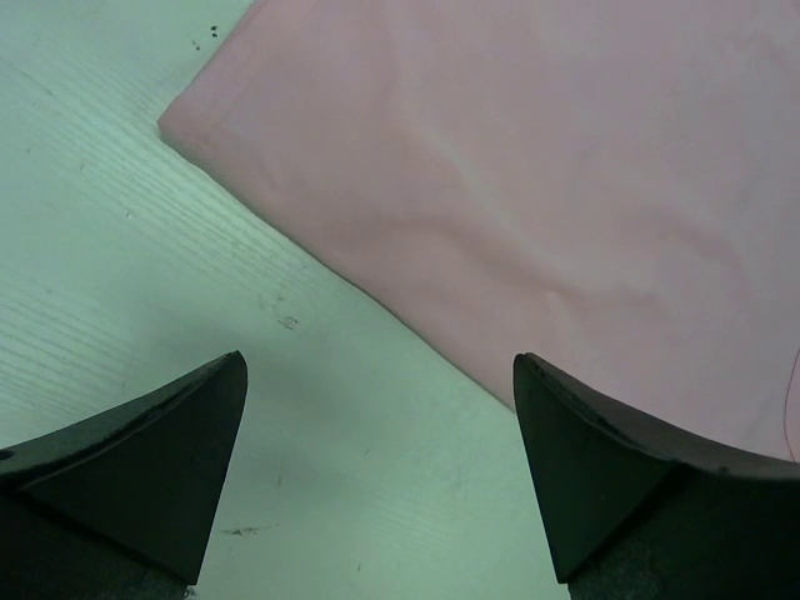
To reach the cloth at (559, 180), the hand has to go right.
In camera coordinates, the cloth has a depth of 12 in.
